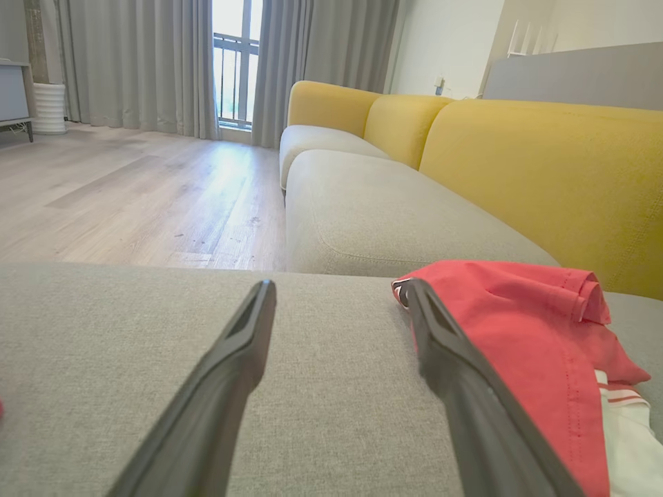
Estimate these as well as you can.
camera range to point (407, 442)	21 cm.
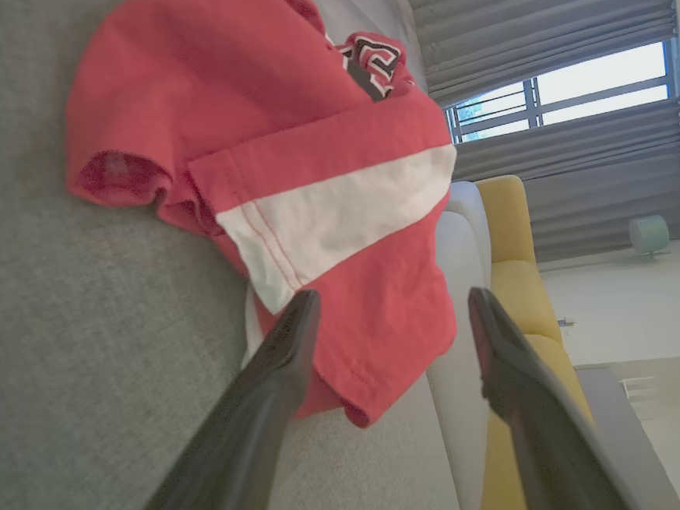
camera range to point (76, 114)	13 cm.
